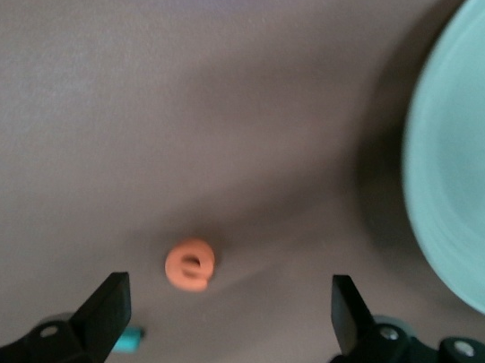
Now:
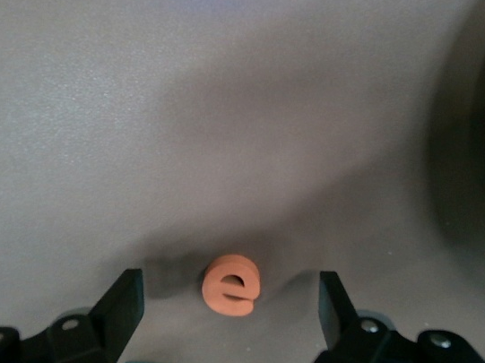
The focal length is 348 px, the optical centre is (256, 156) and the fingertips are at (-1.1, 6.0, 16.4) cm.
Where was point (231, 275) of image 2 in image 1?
[190, 257]
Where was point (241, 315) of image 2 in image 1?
[197, 291]
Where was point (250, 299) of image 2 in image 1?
[205, 278]
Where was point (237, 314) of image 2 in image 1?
[193, 289]
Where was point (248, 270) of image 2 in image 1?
[205, 253]
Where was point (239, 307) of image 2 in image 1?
[195, 284]
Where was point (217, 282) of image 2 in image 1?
[178, 263]
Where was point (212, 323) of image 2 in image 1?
[172, 295]
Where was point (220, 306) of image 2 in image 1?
[180, 282]
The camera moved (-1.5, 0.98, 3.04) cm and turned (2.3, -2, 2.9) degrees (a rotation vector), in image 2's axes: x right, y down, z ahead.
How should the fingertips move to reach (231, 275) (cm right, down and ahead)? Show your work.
Match in image 1: (190, 257)
Lens distortion: small
Without the rotation = (190, 257) rotated by (-2.3, 2, -2.9) degrees = (207, 275)
Shift in x = 207 - 231 = -24 px
Pixels from centre = 207 - 256 = -49 px
Depth = (focal length * move right - pixels from centre * move ahead) / shift = (348 * (-1.5) - (-49) * 3.04) / (-24) = (-522 - (-148.96)) / (-24) = -373.04 / (-24) = 15.5 cm
Right of the camera = (x - centre x) * depth / focal length = (231 - 256) * 15.5 / 348 = -1.1 cm
Down from the camera = (y - centre y) * depth / focal length = (275 - 156) * 15.5 / 348 = 5.3 cm
From the fingertips = (right, down, depth) - fingertips = (-1.1, 5.3, 15.5) - (-1.1, 6.0, 16.4) = (0.0, -0.7, -0.9) cm
Between the fingers? yes
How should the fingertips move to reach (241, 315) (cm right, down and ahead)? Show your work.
Match in image 1: (197, 291)
Lens distortion: small
Without the rotation = (197, 291) rotated by (-2.3, 2, -2.9) degrees = (216, 309)
Shift in x = 216 - 241 = -25 px
Pixels from centre = 216 - 256 = -40 px
Depth = (focal length * move right - pixels from centre * move ahead) / shift = (348 * (-1.5) - (-40) * 3.04) / (-25) = (-522 - (-121.6)) / (-25) = -400.4 / (-25) = 16.0 cm
Right of the camera = (x - centre x) * depth / focal length = (241 - 256) * 16.0 / 348 = -0.7 cm
Down from the camera = (y - centre y) * depth / focal length = (315 - 156) * 16.0 / 348 = 7.3 cm
From the fingertips = (right, down, depth) - fingertips = (-0.7, 7.3, 16.0) - (-1.1, 6.0, 16.4) = (0.4, 1.3, -0.4) cm
Between the fingers? maybe
